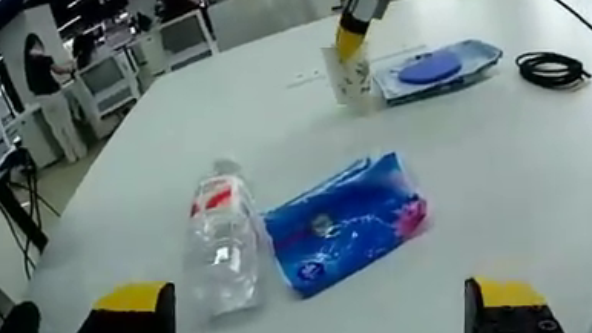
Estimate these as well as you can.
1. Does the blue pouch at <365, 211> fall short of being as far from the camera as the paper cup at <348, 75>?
yes
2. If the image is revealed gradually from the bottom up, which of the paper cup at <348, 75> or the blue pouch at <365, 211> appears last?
the paper cup
